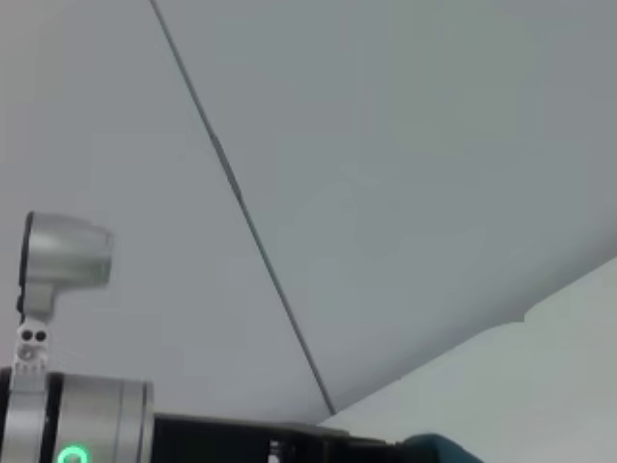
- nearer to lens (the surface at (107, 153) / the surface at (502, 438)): The surface at (502, 438)
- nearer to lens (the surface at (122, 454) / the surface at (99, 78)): The surface at (122, 454)
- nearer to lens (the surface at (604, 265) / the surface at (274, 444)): The surface at (274, 444)
